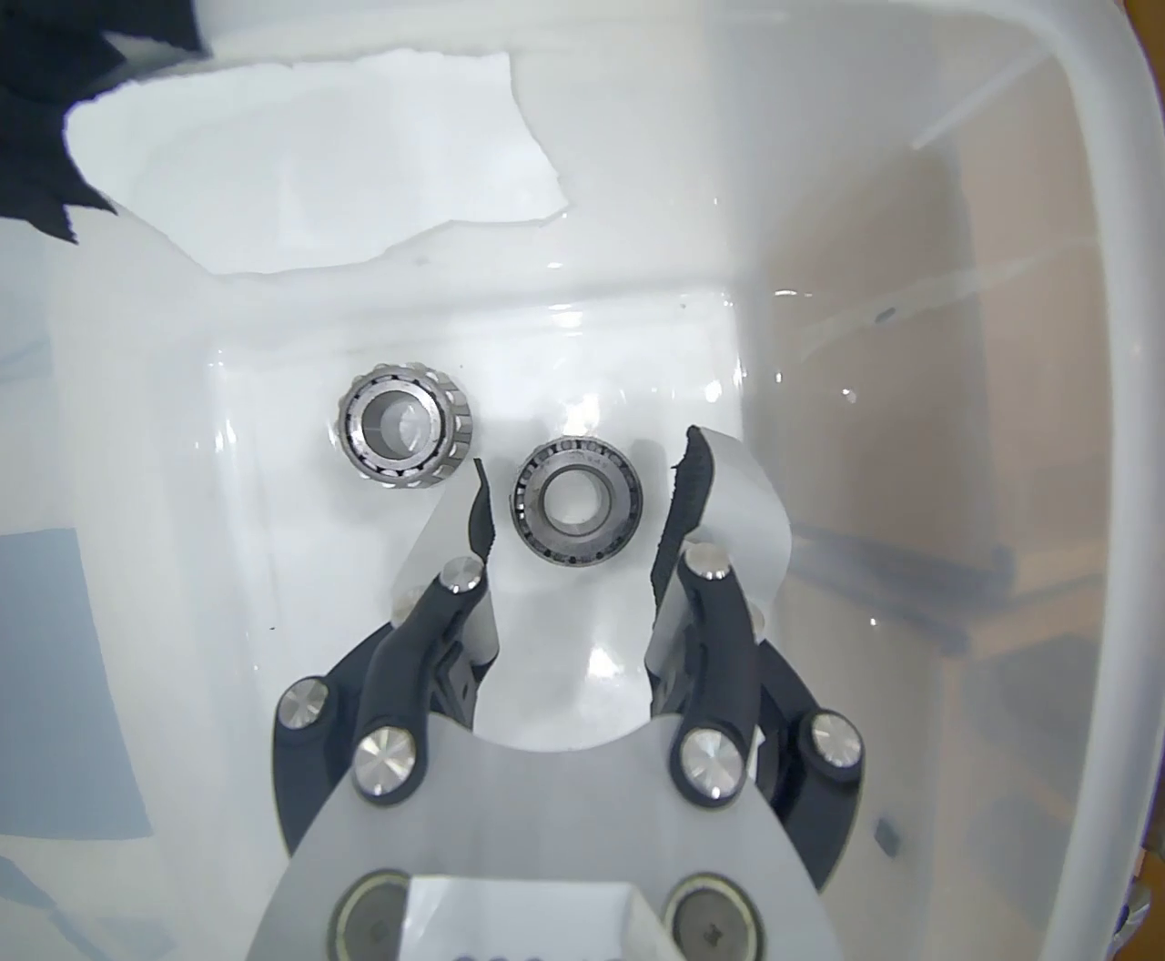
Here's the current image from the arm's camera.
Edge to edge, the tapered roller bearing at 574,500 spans 3.8 centimetres.
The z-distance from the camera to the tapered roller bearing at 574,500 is 13.5 centimetres.
